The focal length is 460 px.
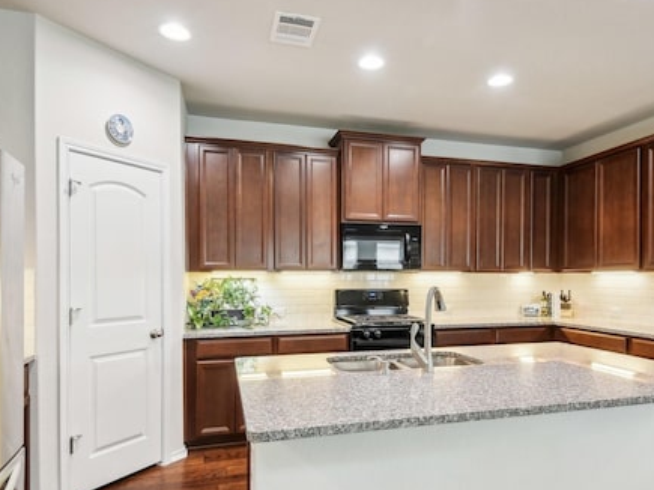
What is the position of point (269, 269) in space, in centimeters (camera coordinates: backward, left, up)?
(-391, 47, -22)

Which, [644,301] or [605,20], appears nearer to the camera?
[605,20]

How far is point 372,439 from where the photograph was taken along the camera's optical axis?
4.92 feet

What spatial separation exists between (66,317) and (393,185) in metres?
2.68

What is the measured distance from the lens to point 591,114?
389cm

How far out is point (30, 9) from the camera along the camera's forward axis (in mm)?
2556

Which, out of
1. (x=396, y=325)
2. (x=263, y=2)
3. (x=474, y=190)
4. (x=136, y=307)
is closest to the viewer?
(x=263, y=2)

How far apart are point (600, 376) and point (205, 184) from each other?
3.08 m

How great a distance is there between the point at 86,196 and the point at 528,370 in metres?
2.54

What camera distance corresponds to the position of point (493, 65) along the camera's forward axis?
303 centimetres

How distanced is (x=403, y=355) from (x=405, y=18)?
1761 millimetres

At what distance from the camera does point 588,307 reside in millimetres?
4505

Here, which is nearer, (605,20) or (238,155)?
(605,20)

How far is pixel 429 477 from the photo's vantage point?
1546 mm

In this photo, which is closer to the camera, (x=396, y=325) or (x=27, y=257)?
(x=27, y=257)

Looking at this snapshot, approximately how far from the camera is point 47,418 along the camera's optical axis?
8.26 feet

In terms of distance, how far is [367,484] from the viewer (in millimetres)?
1491

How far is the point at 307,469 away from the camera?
4.74ft

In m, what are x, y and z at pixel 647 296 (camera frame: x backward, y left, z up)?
(-3.85, -2.79, -0.45)

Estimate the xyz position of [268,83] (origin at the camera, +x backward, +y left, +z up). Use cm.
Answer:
(-339, 41, 114)

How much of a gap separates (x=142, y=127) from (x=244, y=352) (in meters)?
1.71

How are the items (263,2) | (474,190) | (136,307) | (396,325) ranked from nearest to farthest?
(263,2)
(136,307)
(396,325)
(474,190)

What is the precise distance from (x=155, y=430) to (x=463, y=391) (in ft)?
7.75
